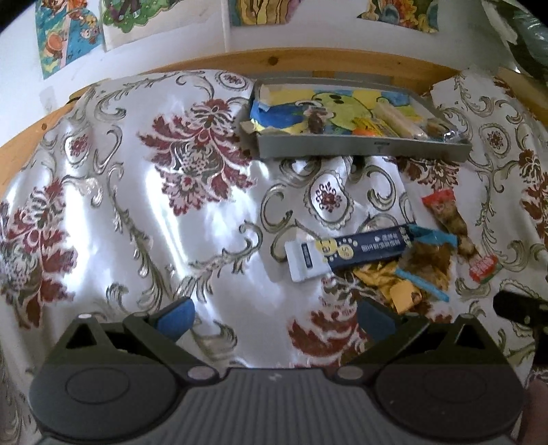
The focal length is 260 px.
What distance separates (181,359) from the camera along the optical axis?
6.4 cm

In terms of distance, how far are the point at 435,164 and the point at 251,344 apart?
357mm

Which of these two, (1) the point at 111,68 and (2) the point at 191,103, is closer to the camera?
(2) the point at 191,103

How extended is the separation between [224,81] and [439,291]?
44.2cm

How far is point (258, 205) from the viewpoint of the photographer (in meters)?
0.324

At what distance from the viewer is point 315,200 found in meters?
0.299

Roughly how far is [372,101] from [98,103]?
518 mm

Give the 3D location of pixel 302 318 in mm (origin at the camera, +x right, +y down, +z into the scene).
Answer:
(24, 75, 227)

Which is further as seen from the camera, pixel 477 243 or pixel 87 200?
pixel 477 243

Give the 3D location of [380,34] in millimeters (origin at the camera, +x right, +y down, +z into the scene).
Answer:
(253, -494, 430)

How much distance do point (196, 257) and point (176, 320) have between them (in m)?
0.144

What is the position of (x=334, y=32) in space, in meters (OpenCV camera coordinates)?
(0.135, -0.478, 0.435)

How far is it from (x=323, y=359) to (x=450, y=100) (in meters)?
0.532

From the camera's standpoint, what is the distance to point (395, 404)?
0.143 feet

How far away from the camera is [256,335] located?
0.210 meters

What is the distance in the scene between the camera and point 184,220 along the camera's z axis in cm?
26.8

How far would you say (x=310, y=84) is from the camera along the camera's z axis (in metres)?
0.468

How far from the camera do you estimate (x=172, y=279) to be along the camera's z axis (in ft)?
0.741

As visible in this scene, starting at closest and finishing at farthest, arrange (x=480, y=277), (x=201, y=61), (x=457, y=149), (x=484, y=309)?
(x=484, y=309)
(x=480, y=277)
(x=457, y=149)
(x=201, y=61)

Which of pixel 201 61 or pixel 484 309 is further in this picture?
pixel 201 61

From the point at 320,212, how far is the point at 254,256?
9.2 cm

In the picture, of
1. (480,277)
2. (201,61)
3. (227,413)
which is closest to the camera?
(227,413)

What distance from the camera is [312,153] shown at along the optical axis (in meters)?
0.332
